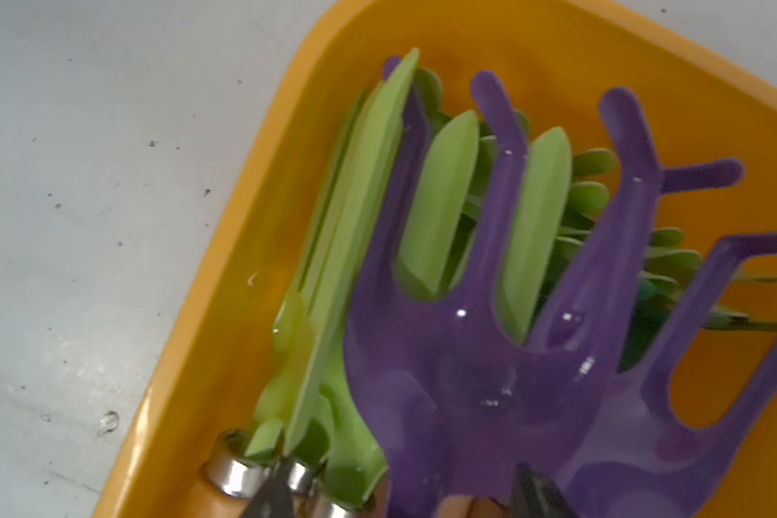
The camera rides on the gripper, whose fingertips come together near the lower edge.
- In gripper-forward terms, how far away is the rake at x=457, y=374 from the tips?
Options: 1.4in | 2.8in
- 1.4in
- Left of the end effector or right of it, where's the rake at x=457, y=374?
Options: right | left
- right
